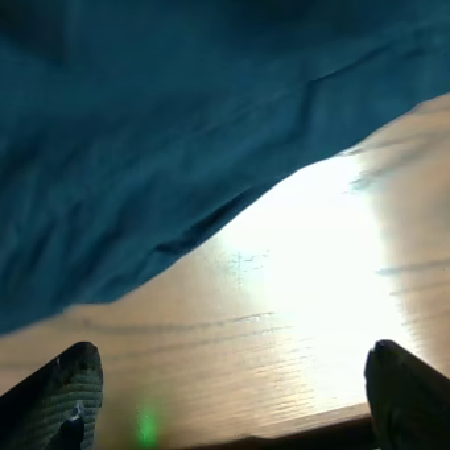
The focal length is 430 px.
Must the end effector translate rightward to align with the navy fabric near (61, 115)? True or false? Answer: False
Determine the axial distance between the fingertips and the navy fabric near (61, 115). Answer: The gripper's remaining advance to be level with the navy fabric near (61, 115) is 9.0 centimetres.
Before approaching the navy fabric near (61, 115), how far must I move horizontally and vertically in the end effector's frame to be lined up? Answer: To line the gripper up with the navy fabric near (61, 115) in its own frame, it should move 6.5 centimetres to the left and 3.4 centimetres up.
